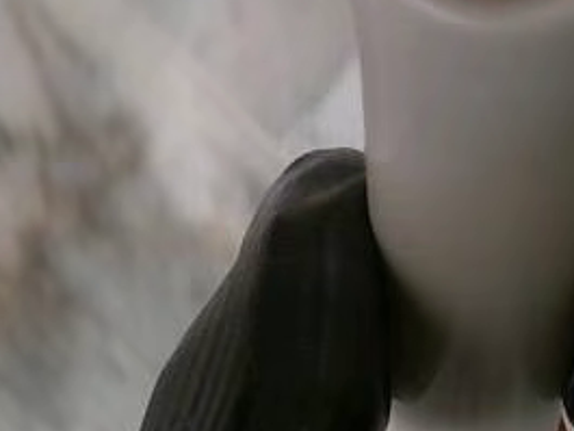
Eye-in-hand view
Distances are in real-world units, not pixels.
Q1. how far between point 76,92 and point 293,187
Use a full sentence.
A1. Point 76,92 and point 293,187 sit about 643 millimetres from each other.

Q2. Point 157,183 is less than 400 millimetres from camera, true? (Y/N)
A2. N.

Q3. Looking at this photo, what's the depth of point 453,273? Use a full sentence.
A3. From the lens, point 453,273 is about 72 millimetres away.

